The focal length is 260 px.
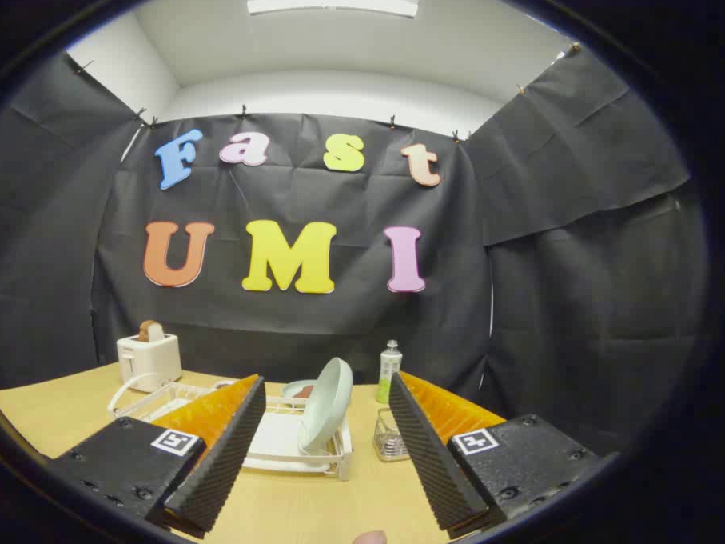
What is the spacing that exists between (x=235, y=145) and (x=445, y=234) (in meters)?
1.084

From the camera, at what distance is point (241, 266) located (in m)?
0.893

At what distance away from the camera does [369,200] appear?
1.073 metres

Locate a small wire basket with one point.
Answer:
(391, 442)

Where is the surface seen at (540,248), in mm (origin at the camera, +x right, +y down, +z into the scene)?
(687, -104, 802)

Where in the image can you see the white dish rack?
[291, 454]

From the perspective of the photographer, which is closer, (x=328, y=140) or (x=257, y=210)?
(x=257, y=210)

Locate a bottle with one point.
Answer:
[388,371]

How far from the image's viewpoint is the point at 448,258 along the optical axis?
1095mm

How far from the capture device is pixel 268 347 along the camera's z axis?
33.95 inches

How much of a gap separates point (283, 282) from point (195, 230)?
1.468ft

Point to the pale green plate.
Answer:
(327, 406)

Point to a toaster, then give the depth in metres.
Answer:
[149, 358], 0.452 metres

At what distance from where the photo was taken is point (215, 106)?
1.032 m

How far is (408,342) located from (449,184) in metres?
0.859

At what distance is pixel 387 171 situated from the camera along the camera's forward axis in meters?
1.116

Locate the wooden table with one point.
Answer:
(51,414)

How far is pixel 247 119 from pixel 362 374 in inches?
58.10

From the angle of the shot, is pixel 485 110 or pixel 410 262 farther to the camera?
pixel 485 110

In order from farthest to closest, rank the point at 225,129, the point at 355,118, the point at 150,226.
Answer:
the point at 355,118 → the point at 225,129 → the point at 150,226

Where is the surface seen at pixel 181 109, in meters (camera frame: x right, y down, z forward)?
(-1.100, -1.232, 0.993)

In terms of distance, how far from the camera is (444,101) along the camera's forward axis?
136.0 cm

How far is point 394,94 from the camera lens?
1304mm
